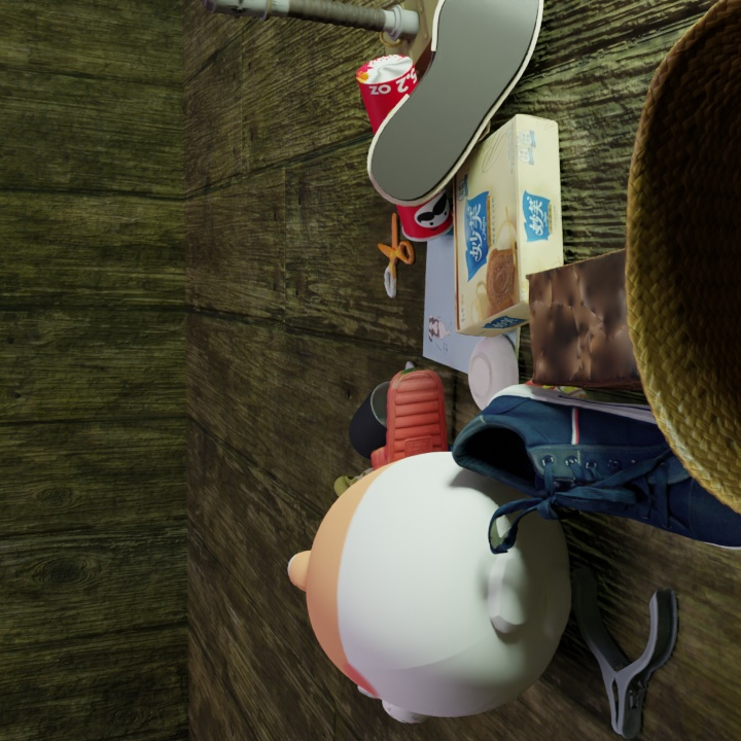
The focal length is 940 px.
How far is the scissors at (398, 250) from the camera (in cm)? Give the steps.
Edges: (393, 213), (392, 298)
Real size parallel to the image plane ≈ 12.6 cm
Size in pixels = √((393 - 392)² + (298 - 213)²) = 85 px
Distance = focal length × real size / size in pixels = 940 × 12.6 / 85 = 139.3 cm
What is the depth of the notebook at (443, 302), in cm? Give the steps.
Edges: (451, 232), (451, 367)
Real size parallel to the image plane ≈ 17.0 cm
Size in pixels = 367 - 232 = 135 px
Distance = focal length × real size / size in pixels = 940 × 17.0 / 135 = 118.4 cm
